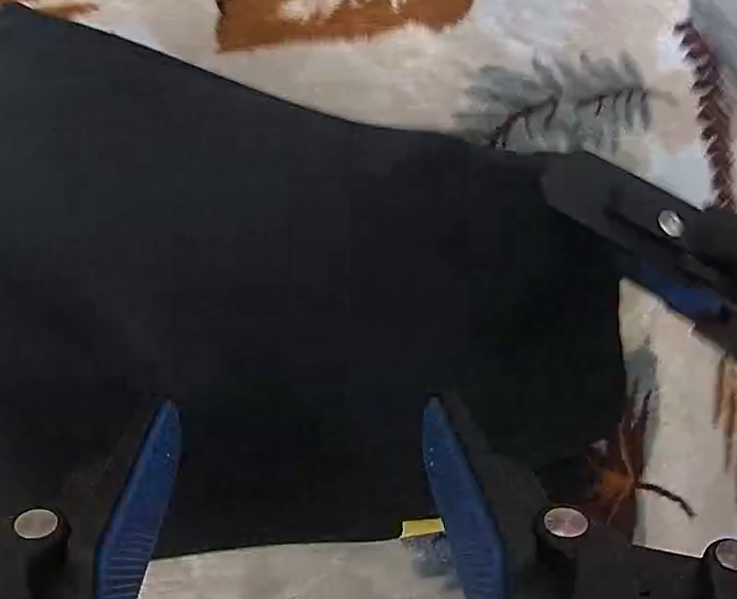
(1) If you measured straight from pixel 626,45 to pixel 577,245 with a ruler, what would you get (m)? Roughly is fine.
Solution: 0.25
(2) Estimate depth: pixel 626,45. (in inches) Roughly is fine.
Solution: 14
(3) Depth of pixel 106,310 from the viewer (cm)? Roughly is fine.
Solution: 16
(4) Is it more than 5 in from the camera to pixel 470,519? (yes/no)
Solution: No.
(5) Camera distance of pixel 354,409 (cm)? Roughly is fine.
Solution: 17
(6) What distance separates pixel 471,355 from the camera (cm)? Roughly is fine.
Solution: 18
